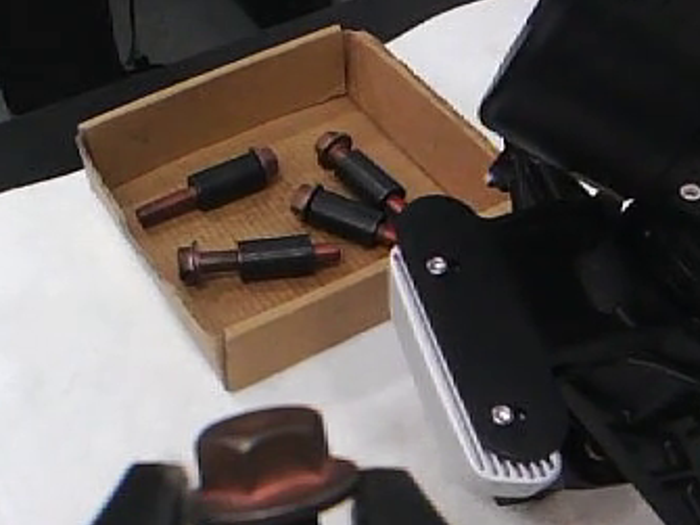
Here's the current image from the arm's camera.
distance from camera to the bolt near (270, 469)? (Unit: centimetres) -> Looks like 11.6cm.
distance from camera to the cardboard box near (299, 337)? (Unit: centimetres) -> Looks like 42.4cm.
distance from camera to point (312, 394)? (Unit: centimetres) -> Looks like 42.8cm.
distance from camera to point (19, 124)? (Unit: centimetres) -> Looks like 54.5cm.
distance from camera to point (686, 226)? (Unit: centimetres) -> Looks like 25.0cm.
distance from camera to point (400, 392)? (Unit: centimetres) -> Looks like 43.0cm.
